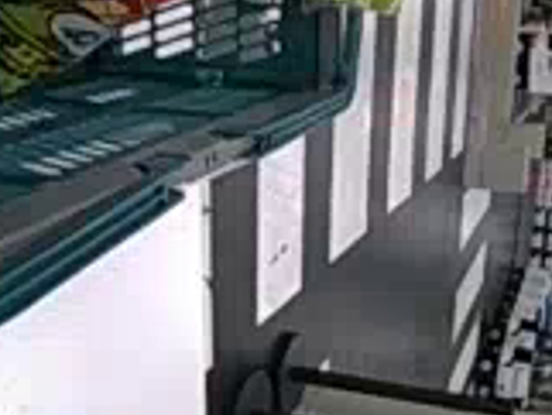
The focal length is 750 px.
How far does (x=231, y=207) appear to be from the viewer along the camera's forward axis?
235.6 centimetres

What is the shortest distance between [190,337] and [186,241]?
8.0 centimetres

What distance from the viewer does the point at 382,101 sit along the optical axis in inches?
149.61

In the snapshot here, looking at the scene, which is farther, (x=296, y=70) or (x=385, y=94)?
(x=385, y=94)

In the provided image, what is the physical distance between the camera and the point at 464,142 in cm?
632.5

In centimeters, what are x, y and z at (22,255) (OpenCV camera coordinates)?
(-6.0, 1.2, 18.8)

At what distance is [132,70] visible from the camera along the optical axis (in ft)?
1.473

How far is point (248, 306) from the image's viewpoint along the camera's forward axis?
2574mm

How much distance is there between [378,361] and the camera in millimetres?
4373

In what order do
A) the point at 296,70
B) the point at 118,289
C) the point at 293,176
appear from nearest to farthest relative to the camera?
1. the point at 296,70
2. the point at 118,289
3. the point at 293,176

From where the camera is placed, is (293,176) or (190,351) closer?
(190,351)

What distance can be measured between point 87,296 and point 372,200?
3414 mm

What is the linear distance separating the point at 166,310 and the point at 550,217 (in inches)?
572.64

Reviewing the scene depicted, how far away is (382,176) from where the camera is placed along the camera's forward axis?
3.974 metres

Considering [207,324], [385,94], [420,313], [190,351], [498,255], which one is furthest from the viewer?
[498,255]

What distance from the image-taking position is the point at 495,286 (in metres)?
10.380

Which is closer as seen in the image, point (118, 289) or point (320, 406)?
point (118, 289)

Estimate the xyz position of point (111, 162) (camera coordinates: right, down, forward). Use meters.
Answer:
(-0.054, -0.015, 0.261)

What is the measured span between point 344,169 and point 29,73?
118.48 inches

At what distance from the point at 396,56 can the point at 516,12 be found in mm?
4032

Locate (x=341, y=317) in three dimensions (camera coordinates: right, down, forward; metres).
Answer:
(0.323, 0.530, 3.579)

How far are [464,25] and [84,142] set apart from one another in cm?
576.0

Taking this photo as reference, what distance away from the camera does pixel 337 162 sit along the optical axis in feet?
10.690
